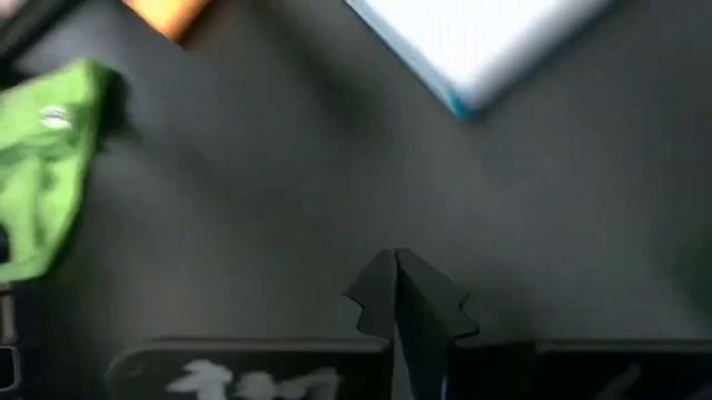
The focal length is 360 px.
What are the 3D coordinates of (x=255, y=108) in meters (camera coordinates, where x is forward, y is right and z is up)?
(0.325, -0.092, 0.085)

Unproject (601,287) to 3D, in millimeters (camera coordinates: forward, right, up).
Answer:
(206, 141, -49)

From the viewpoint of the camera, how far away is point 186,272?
0.31 metres

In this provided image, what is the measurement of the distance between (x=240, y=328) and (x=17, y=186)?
32.1 centimetres

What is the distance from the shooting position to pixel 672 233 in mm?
199

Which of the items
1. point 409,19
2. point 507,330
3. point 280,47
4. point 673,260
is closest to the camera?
point 507,330

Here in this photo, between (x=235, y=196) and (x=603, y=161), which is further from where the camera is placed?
(x=235, y=196)

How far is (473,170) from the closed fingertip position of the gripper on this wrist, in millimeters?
160

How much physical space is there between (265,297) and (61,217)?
26.2cm

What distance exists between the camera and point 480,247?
23.5 cm

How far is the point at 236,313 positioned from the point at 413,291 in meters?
0.24

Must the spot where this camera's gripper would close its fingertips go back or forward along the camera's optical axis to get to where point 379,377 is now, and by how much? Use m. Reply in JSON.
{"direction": "back", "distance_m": 0.074}

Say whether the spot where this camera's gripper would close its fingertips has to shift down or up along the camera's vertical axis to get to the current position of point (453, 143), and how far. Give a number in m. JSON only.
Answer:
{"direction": "up", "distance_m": 0.060}

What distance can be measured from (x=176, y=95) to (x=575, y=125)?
1.183 ft

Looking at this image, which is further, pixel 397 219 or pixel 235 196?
pixel 235 196

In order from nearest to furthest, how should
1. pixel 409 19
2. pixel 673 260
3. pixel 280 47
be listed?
pixel 673 260, pixel 409 19, pixel 280 47

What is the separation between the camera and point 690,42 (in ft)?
0.70

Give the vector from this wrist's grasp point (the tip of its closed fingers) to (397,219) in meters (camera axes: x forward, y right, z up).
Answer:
(0.148, 0.018, 0.006)

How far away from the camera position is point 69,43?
18.36 inches

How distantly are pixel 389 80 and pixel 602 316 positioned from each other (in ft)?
0.70

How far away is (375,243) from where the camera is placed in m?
0.26

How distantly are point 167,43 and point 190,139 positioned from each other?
13.0 cm

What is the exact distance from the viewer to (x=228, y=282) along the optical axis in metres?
0.29

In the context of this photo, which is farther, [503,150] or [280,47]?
[280,47]

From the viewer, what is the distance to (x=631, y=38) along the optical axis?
0.743ft

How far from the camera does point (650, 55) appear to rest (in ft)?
0.72

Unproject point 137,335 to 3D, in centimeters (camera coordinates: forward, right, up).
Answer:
(31.9, -19.7, -11.9)
